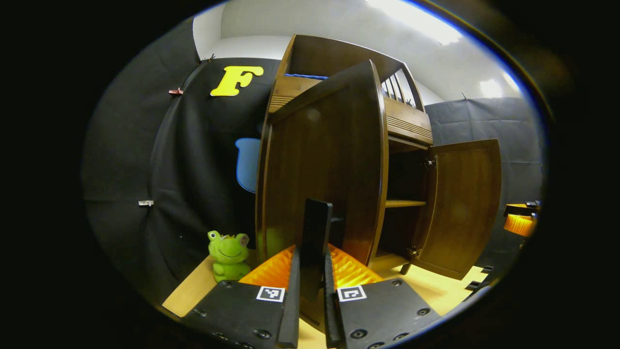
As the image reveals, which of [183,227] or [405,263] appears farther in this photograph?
[183,227]

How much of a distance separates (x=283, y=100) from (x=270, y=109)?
47mm

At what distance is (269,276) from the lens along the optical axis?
81mm

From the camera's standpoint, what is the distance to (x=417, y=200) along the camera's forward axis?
492 mm

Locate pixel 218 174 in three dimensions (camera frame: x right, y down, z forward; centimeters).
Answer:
(-47.4, -1.3, 71.6)

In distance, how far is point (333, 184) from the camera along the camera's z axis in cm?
17.9

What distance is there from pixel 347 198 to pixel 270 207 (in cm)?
22.7

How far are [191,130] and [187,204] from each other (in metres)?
0.46

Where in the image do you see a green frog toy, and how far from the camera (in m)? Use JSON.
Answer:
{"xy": [228, 256], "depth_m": 0.408}

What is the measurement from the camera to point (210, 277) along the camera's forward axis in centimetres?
36.4

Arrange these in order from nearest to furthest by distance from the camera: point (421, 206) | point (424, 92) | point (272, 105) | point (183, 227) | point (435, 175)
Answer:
point (272, 105) < point (435, 175) < point (421, 206) < point (183, 227) < point (424, 92)

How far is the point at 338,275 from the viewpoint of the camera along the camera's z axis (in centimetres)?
8.2

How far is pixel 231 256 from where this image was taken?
41.2 cm

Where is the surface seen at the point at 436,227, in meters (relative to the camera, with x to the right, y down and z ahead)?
(0.441, 0.198, 0.373)

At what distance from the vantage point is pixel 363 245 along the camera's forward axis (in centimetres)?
13.5

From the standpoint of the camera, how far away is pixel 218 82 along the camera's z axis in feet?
2.19

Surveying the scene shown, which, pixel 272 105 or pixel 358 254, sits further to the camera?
pixel 272 105

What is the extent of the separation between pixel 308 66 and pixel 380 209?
0.93m

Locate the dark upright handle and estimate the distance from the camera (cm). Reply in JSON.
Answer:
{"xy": [315, 232], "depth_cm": 12.4}
